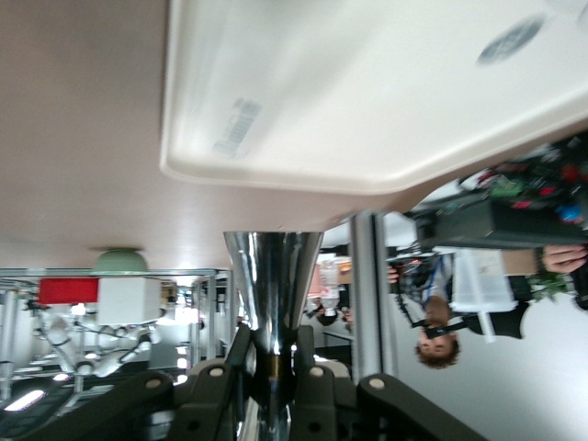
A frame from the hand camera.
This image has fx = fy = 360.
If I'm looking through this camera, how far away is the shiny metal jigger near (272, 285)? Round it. That's 13 cm.
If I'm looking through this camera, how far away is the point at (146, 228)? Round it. That's 59 cm.
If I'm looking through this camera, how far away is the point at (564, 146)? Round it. That's 28 cm.
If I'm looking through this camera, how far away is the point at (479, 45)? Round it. That's 16 cm.
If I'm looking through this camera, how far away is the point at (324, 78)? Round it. That's 18 cm.
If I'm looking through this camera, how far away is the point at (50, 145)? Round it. That's 25 cm.
